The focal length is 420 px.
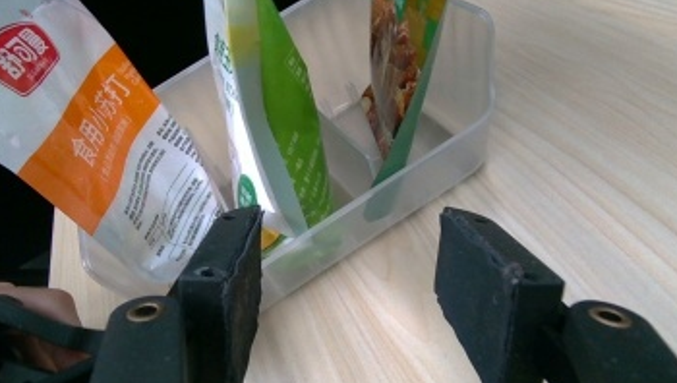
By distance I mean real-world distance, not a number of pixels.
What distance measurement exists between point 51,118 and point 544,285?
0.182 metres

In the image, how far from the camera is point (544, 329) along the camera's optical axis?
73mm

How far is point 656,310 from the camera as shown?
0.199 metres

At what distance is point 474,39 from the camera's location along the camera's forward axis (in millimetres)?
240

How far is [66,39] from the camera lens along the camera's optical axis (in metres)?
0.195

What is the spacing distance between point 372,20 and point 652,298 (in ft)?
0.711

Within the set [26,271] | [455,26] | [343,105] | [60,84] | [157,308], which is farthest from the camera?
[26,271]

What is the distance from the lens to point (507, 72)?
328 millimetres

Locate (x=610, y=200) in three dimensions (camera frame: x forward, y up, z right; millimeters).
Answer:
(240, -5, 148)

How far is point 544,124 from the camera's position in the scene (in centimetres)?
28.7

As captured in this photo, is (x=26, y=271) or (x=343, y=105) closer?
(x=343, y=105)

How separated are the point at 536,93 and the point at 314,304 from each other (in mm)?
212

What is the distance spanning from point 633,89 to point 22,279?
1.397 metres

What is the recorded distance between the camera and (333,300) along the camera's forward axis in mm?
247

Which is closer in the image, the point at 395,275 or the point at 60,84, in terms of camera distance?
the point at 60,84

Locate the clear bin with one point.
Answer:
(440, 157)

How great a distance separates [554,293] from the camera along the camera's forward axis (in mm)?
71

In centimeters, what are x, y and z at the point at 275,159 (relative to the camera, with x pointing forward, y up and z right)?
(18.7, 1.4, -2.8)
